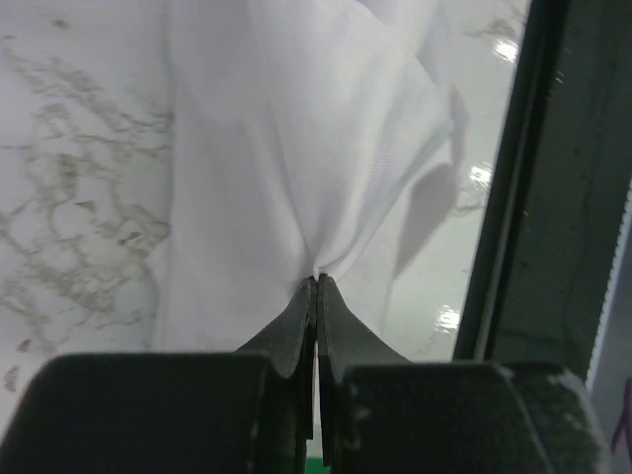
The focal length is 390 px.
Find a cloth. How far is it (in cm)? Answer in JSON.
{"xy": [312, 103], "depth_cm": 13.6}
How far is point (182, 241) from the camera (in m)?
0.252
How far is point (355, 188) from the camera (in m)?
0.140
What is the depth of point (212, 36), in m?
0.240
